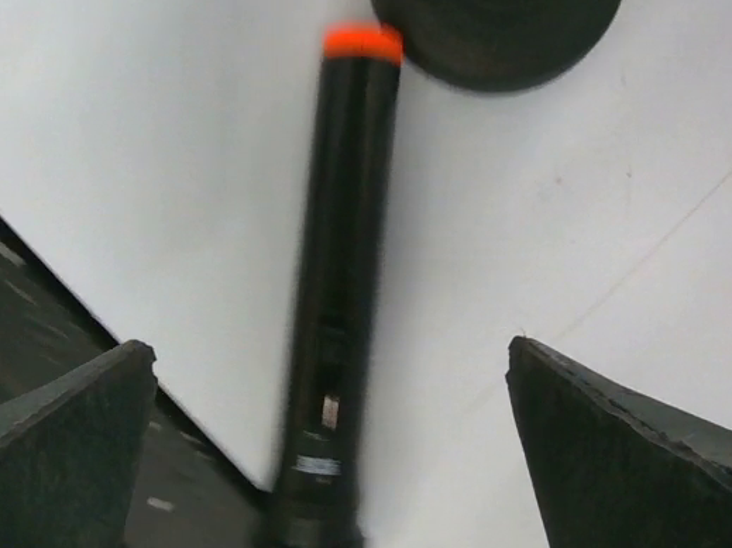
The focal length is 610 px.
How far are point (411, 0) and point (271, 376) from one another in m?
0.17

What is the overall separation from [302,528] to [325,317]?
0.09 metres

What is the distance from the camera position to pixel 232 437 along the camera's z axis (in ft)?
0.87

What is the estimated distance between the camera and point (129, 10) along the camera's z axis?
24.5cm

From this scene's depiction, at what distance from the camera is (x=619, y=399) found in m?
0.10

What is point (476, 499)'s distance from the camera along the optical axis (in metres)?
0.28

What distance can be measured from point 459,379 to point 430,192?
84mm

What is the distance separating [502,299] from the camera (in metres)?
0.27

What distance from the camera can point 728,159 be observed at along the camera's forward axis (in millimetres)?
275

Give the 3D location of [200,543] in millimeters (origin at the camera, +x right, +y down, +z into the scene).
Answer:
(-74, 121, 266)

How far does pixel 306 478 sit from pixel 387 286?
0.09 m

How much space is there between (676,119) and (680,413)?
8.31 inches

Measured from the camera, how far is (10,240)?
0.812 feet

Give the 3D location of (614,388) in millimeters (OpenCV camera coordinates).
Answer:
(44, 20, 110)

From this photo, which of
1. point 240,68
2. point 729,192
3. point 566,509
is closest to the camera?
point 566,509

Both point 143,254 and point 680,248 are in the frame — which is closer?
point 143,254

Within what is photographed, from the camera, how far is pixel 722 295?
28.0 cm

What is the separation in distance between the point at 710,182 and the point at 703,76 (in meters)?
0.05

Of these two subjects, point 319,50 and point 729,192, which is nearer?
point 319,50

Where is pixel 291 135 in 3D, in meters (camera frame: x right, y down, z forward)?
(-0.032, -0.058, 0.256)

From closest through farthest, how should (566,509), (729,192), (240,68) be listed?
1. (566,509)
2. (240,68)
3. (729,192)

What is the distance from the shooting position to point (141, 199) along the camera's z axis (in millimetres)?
252

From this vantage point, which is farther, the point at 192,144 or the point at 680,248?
the point at 680,248
